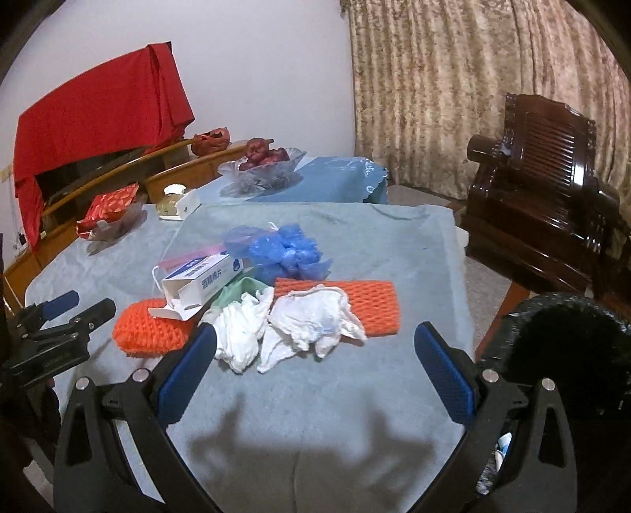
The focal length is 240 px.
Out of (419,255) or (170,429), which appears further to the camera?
(419,255)

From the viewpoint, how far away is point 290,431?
0.498 feet

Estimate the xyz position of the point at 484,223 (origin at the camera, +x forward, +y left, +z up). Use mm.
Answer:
(953, -813, 171)

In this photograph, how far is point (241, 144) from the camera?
139.4 cm

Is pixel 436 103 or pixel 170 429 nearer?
pixel 170 429

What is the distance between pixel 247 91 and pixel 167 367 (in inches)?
78.95

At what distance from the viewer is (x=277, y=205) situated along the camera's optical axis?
48.7 cm

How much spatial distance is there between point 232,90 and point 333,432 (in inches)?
78.51

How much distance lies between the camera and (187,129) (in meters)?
1.355

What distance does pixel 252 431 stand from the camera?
0.497 feet

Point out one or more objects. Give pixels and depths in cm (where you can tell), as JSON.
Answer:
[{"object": "black bin", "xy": [571, 355]}, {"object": "white box", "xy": [196, 280], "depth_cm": 21.5}]

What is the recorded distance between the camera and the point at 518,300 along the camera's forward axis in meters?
0.791

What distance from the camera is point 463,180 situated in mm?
1650

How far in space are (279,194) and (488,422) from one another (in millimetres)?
638

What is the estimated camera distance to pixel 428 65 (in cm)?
134.4

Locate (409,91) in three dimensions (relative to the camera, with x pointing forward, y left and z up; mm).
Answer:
(1615, -803, 1444)

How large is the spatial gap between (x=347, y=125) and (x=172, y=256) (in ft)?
7.644

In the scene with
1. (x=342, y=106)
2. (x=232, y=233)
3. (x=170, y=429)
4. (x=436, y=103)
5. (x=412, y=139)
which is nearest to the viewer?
(x=170, y=429)
